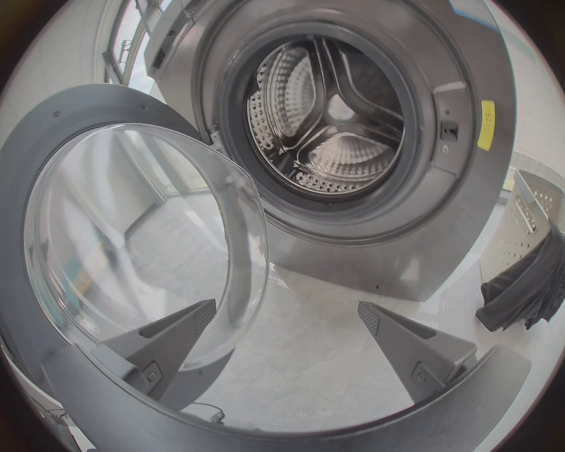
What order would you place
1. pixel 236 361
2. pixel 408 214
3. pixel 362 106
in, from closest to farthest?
pixel 408 214
pixel 362 106
pixel 236 361

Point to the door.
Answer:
(116, 236)

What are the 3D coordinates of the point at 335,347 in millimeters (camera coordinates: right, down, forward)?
(149, 347, 352)

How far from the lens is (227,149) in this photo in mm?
262

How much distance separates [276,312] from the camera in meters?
0.49

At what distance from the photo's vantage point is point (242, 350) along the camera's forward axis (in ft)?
1.39

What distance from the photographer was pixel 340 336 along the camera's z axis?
369 millimetres

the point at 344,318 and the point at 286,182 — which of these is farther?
the point at 344,318

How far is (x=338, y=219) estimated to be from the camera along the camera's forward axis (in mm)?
269

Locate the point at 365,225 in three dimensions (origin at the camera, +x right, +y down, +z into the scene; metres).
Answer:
(0.150, 0.000, 0.256)

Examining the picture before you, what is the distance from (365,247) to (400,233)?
7.4cm

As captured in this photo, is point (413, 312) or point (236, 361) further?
point (236, 361)

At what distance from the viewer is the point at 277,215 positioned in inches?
13.58

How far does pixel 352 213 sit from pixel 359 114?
312 millimetres

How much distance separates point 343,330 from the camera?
0.38 meters

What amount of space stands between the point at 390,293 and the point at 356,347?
0.18 metres

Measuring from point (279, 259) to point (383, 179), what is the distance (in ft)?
1.42

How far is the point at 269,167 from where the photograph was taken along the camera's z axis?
0.35 m
